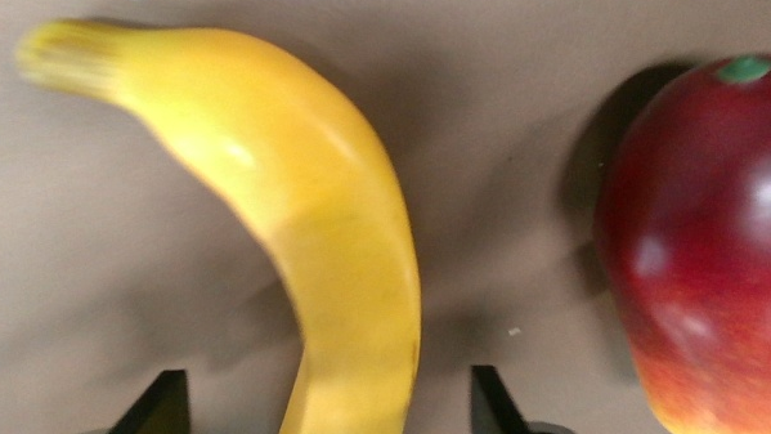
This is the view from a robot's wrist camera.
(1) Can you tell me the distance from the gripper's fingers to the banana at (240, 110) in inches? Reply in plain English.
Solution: approx 3.9 in
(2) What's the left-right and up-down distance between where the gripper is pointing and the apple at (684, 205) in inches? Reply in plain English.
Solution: The move is 3.3 in right and 2.5 in up.
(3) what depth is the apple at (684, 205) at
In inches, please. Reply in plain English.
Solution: Close to 4.5 in.
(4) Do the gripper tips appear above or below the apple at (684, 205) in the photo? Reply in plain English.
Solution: In the photo, the gripper tips are below the apple at (684, 205).
